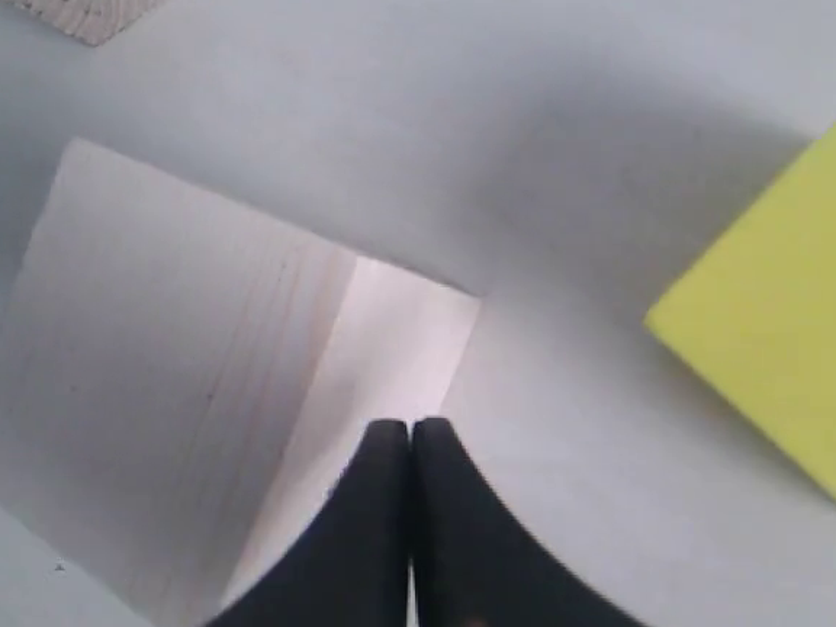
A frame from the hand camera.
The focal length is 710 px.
To make space for a caption beside the yellow cube located at (788, 347), away from the large pale wooden cube located at (187, 375), should the image be padded on the right or left edge?
1. right
2. left
1
Viewed from the camera, which direction does the large pale wooden cube located at (187, 375) move if it trades places with the yellow cube located at (788, 347): right or left?
1. right
2. left
1
